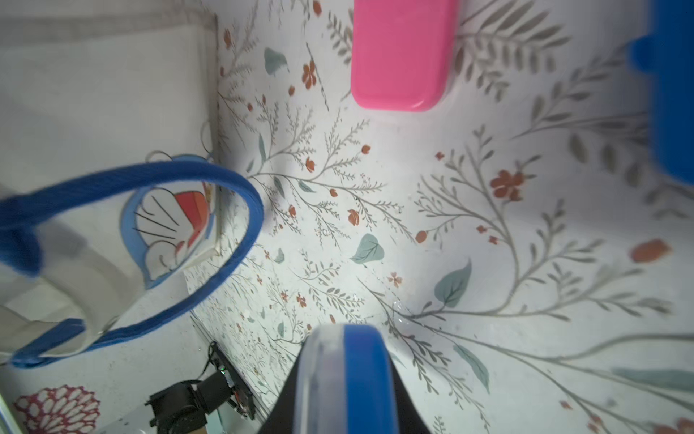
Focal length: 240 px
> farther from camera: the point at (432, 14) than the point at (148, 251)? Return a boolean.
false
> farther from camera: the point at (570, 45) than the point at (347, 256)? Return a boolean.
false
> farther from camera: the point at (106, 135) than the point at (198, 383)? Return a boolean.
false
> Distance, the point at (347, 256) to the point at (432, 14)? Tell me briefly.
I'd say 0.147m.
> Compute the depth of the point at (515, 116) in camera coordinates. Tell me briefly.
It's roughly 0.101m from the lens.
